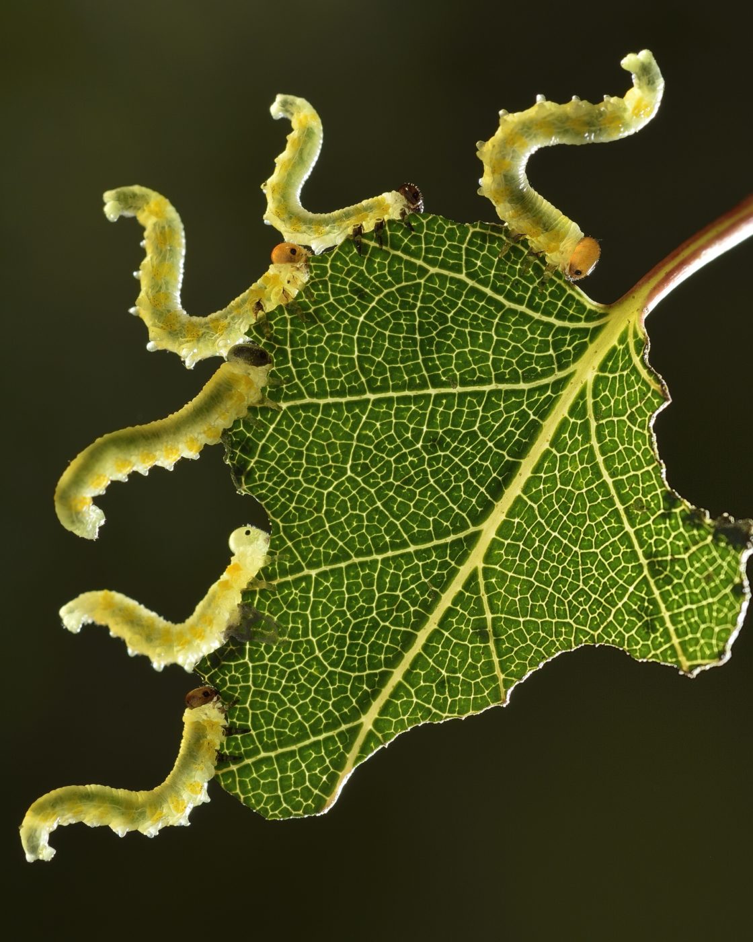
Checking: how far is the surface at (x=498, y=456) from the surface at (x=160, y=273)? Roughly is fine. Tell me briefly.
Estimated: 2cm.
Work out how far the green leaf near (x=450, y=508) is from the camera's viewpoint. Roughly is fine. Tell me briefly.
Around 7cm.
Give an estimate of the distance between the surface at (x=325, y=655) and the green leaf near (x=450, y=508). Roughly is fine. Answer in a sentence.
It comes to 1cm.
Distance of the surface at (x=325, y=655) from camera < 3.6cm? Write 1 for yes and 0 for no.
0
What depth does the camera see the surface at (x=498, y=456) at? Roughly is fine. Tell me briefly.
Looks like 7cm.
